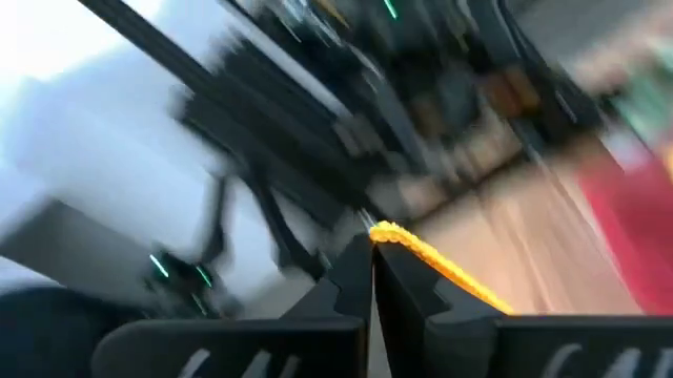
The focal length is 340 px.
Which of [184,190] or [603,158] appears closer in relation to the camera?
[603,158]

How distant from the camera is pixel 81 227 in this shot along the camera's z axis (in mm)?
2148

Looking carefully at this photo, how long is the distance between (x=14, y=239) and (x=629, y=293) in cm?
265.3

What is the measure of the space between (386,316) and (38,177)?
2.74 metres

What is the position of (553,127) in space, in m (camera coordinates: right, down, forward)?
(0.344, -0.103, 0.550)

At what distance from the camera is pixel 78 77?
180.3 centimetres

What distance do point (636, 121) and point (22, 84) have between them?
2.55m

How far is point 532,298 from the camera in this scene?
1.425 feet

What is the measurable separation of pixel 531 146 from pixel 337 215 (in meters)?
0.39

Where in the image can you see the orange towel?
(391,235)

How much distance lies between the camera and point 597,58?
566 millimetres

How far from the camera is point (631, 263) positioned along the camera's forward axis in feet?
1.22

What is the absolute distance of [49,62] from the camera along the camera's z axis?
5.806ft

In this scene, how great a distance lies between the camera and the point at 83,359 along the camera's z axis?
0.56 meters

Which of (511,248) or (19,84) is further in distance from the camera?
(19,84)

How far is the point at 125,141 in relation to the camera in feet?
6.44

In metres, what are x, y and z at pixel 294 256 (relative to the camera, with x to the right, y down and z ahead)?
(-0.111, 0.156, 0.803)

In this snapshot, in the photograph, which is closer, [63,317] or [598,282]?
[598,282]
